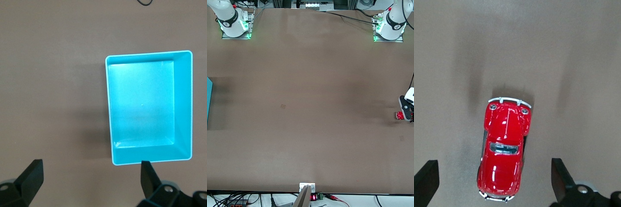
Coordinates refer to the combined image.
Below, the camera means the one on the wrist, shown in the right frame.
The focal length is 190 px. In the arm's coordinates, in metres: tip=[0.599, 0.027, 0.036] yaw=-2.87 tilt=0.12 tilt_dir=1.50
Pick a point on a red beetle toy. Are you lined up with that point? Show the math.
Red beetle toy: at (503, 150)
Going straight down, the gripper lands at: (497, 154)
Offset right in the image: about 0.005 m
Offset up in the image: about 0.004 m
Image right, in the arm's axes = (cos(yaw), sin(yaw)) = (cos(-2.87), sin(-2.87)) = (-0.963, -0.268)
Image up, in the arm's axes = (-sin(yaw), cos(yaw)) = (0.268, -0.963)
Move = offset right * image right + offset up * image up = 0.005 * (-0.963, -0.268) + 0.004 * (0.268, -0.963) = (-0.004, -0.005) m
Goal = tip + move = (0.599, 0.027) + (-0.004, -0.005) = (0.595, 0.022) m
Length of the move = sqrt((-0.004)^2 + (-0.005)^2) = 0.006 m
Lined up (within 0.02 m)? 0.006 < 0.02, so yes
